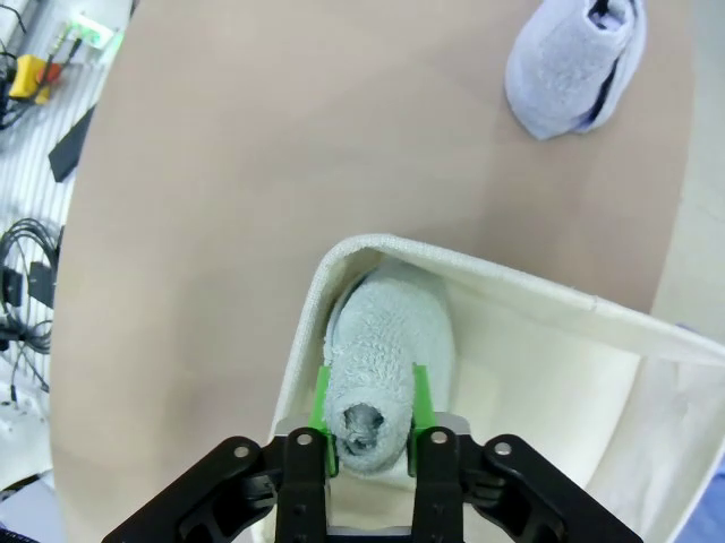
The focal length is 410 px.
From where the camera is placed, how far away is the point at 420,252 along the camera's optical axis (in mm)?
189

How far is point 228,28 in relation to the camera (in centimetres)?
33.4

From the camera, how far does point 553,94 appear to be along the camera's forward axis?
212 millimetres

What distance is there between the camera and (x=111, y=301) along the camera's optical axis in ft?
1.235

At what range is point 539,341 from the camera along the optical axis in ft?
1.029

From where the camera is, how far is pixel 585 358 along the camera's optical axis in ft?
1.014

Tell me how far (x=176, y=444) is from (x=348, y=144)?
0.345 m

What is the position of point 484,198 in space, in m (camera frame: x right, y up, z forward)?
(0.097, 0.067, 0.316)

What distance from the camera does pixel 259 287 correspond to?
0.350m

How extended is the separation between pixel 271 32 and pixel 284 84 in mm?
61

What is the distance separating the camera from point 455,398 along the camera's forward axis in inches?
12.90

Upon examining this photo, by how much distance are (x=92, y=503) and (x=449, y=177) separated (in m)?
0.601

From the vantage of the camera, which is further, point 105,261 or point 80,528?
point 80,528

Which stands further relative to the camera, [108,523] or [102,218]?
[108,523]

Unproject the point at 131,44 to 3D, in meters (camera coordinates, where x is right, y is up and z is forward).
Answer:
(-0.256, 0.263, 0.349)

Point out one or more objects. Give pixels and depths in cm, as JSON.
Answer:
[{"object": "grey-green cone towel", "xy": [392, 338], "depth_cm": 14.3}]

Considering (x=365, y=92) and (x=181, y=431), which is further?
(x=181, y=431)

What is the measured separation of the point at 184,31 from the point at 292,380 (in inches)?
14.53
